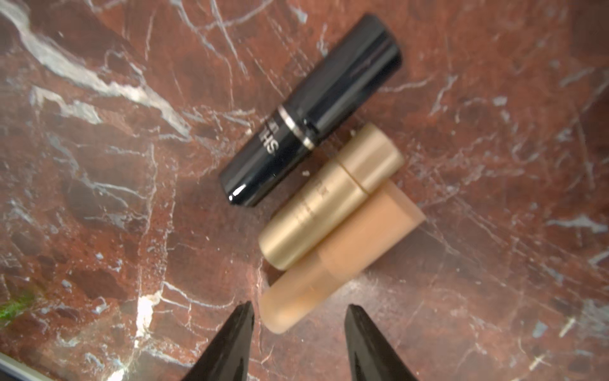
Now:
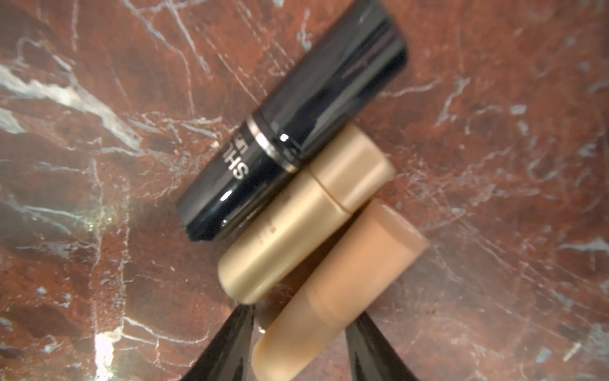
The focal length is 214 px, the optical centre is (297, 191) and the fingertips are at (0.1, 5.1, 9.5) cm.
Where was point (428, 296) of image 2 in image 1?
[428, 267]
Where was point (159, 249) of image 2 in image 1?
[198, 220]
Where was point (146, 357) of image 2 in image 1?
[179, 320]
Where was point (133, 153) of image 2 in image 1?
[183, 139]
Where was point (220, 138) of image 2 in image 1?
[253, 127]
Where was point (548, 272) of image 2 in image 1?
[538, 247]
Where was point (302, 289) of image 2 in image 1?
[316, 250]
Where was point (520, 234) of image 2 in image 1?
[509, 210]
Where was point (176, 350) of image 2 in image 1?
[205, 313]
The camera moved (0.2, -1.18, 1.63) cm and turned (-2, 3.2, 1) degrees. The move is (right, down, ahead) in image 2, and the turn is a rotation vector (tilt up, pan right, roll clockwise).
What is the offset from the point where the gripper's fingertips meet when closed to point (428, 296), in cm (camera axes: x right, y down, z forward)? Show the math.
Match in image 1: (428, 267)
Lens distortion: small
Corrected for the turn = (428, 267) rotated by (2, -3.2, -1) degrees = (412, 254)
Parallax in y = 254 − 296 = -42 px
Pixels from centre = 254 − 191 = 63 px
Depth = (focal length × move down − pixels from centre × move ahead) / parallax = (214 × (-1.18) − 63 × 1.63) / (-42) = (-252.52 − 102.69) / (-42) = -355.21 / (-42) = 8.5 cm
Right of the camera ≈ 5.2 cm
Down from the camera ≈ 3.9 cm
Offset = (right, down, depth) − fingertips = (5.2, 3.9, 8.5) − (0.1, 5.1, 9.5) = (5.1, -1.2, -1.0) cm
Is that point where the fingertips would close? no
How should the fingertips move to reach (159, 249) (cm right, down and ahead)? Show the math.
Match in image 1: (198, 220)
Lens distortion: small
Corrected for the turn = (198, 220) rotated by (2, -3.2, -1) degrees = (184, 215)
Parallax in y = 215 − 249 = -34 px
Pixels from centre = 215 − 191 = 24 px
Depth = (focal length × move down − pixels from centre × move ahead) / parallax = (214 × (-1.18) − 24 × 1.63) / (-34) = (-252.52 − 39.12) / (-34) = -291.64 / (-34) = 8.6 cm
Right of the camera = (x − centre x) × depth / focal length = (159 − 297) × 8.6 / 214 = -5.5 cm
Down from the camera = (y − centre y) × depth / focal length = (249 − 191) × 8.6 / 214 = 2.3 cm
Offset = (right, down, depth) − fingertips = (-5.5, 2.3, 8.6) − (0.1, 5.1, 9.5) = (-5.6, -2.8, -0.9) cm
Is that point where the fingertips would close? no
